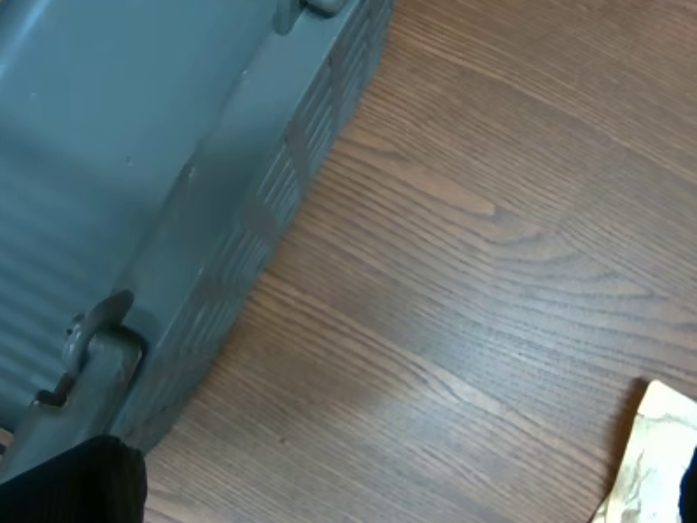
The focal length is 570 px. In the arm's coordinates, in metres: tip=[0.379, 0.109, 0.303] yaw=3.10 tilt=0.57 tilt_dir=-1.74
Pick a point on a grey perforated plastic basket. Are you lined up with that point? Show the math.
Grey perforated plastic basket: pixel (100, 98)
Where the gripper would land: (372, 363)
Offset right in the picture ≈ -0.195 m
Offset up in the picture ≈ 0.186 m
Picture right, in the arm's axes = (cos(yaw), sin(yaw)) = (cos(3.10), sin(3.10)) = (-0.999, 0.042)
Picture up, in the arm's axes = (-sin(yaw), cos(yaw)) = (-0.042, -0.999)
Move = offset right × picture right + offset up × picture up = -0.195 × (-0.999, 0.042) + 0.186 × (-0.042, -0.999) = (0.187, -0.194) m
Goal = tip + move = (0.379, 0.109) + (0.187, -0.194) = (0.566, -0.085) m
Length of the move = √(0.187² + (-0.194)²) = 0.269 m
Lined up (within 0.02 m)? 0.269 ≥ 0.02, so no
